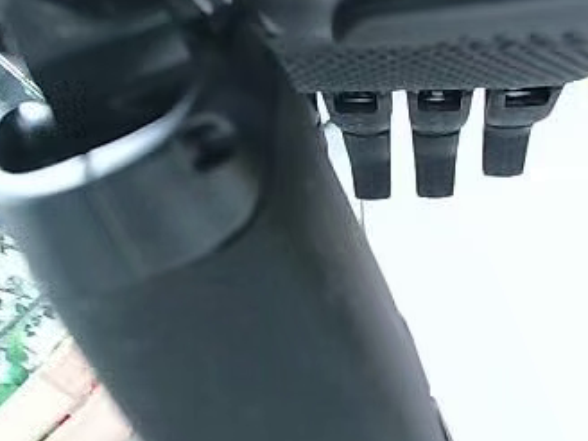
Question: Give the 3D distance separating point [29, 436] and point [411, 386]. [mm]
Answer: Approx. 773 mm

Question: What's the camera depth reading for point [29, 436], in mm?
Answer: Approx. 720 mm

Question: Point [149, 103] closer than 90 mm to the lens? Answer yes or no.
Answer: Yes

